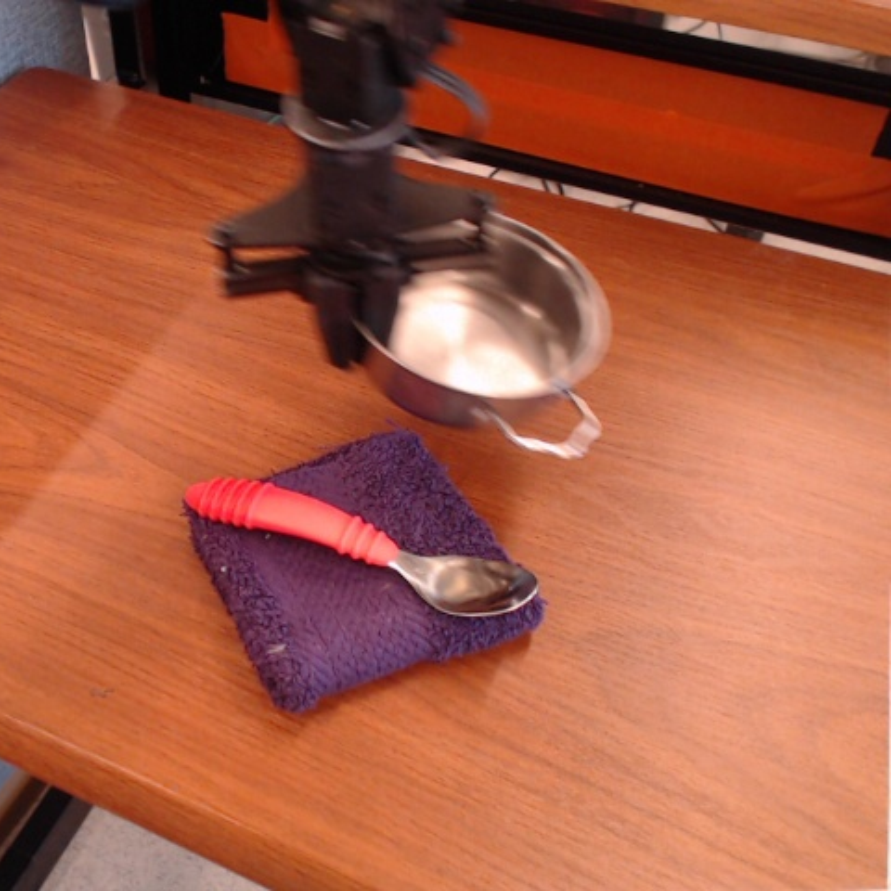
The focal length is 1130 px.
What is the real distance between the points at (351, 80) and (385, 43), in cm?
1.5
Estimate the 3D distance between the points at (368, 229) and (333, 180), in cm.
2.5
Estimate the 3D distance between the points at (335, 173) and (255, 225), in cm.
4.1
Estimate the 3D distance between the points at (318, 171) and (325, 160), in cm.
0.5
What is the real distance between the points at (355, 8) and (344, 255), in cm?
9.7
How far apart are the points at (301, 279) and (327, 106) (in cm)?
7.4
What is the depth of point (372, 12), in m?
0.34
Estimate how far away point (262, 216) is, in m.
0.40
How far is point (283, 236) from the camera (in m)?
0.40
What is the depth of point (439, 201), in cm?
40.0
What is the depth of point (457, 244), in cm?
41.2
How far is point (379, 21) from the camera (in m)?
0.33
